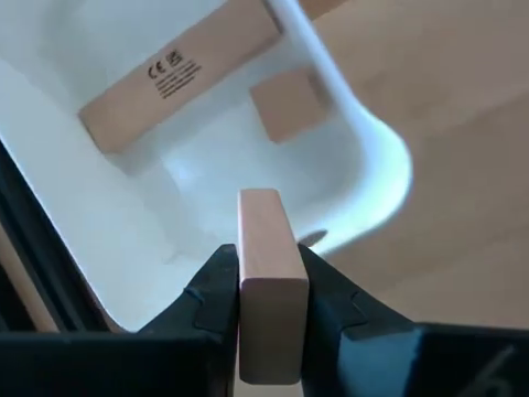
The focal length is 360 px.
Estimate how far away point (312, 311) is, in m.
0.075
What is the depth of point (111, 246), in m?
0.184
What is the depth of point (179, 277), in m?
0.218
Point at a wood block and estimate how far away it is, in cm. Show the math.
Position in the image: (269, 280)
Opposite edges: (239, 287), (309, 286)
Apparent span = √((309 - 239)² + (287 - 286)²) = 70 px
Real span ≈ 1.5 cm
Distance from the camera = focal length · real span / apparent span = 360 · 1.5 / 70 = 7.7 cm
